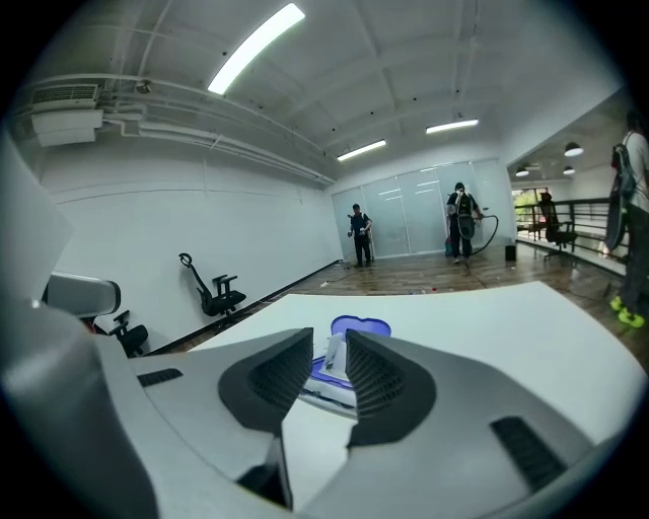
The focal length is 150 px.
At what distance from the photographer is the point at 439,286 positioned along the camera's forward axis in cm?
181.1

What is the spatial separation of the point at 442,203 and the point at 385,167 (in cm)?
184.5

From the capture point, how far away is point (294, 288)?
3.158m

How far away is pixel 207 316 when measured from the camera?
1.787 metres

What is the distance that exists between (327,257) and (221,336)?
4155 mm

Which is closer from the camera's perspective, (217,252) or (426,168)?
(217,252)

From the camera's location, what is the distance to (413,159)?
3435 millimetres

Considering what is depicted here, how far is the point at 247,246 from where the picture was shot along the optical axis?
2540 millimetres

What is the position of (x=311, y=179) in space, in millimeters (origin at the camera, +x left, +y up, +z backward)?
(434, 2387, -4469)

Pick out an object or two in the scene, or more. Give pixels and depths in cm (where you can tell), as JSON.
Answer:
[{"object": "wipe", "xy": [334, 355], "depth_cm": 20.4}, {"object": "blue lid", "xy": [360, 327]}]

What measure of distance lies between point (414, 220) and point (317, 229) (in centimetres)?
268.6

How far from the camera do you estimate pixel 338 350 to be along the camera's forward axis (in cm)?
21.0

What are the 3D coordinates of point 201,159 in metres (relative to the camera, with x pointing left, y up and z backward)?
(2.046, 1.593, -1.847)

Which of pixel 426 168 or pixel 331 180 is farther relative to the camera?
pixel 331 180

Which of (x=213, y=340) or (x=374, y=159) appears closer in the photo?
(x=213, y=340)

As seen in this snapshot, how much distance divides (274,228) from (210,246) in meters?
1.355

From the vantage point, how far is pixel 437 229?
346.1 centimetres

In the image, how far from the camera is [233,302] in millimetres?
1751
